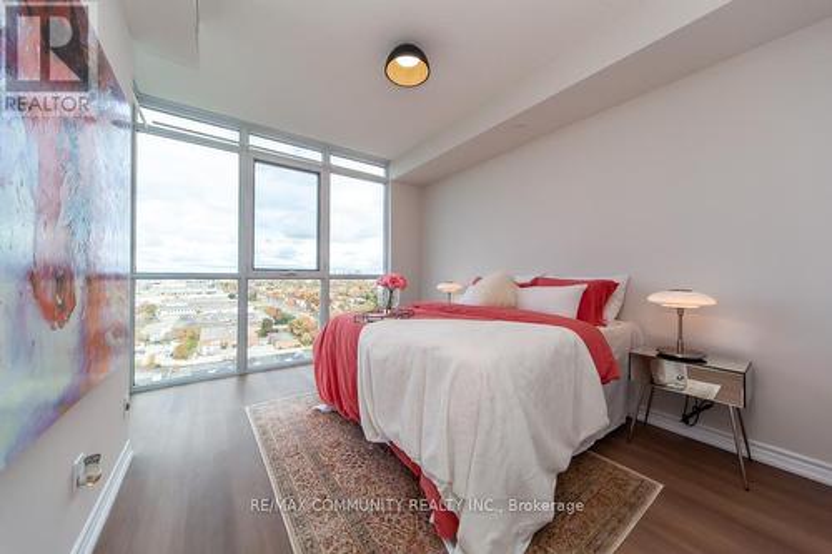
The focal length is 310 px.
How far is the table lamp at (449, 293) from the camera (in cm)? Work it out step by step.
Edges: (436, 288), (462, 288)
Real size ≈ 31.4 cm
Apparent size = 462 - 436 = 26 px
Distance = focal length * real size / apparent size = 310 * 31.4 / 26 = 374.4 cm
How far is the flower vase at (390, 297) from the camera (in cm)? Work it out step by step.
Edges: (388, 288), (388, 312)
Real size ≈ 20.2 cm
Apparent size = 312 - 288 = 24 px
Distance = focal length * real size / apparent size = 310 * 20.2 / 24 = 260.9 cm
